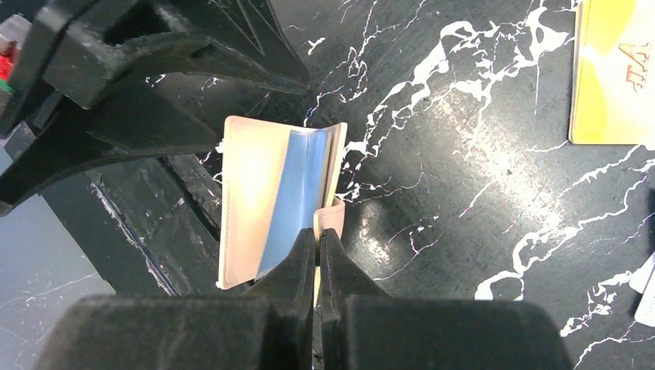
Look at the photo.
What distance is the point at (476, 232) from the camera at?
23.8 centimeters
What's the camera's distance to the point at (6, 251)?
35.0 centimeters
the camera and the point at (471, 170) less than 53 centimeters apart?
yep
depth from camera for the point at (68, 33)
8.0 centimeters
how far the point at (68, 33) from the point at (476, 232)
23.6 centimeters
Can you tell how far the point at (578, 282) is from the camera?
22.5 centimeters
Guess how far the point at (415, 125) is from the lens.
24.4 centimeters
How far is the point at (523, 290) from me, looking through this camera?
23.4 centimeters
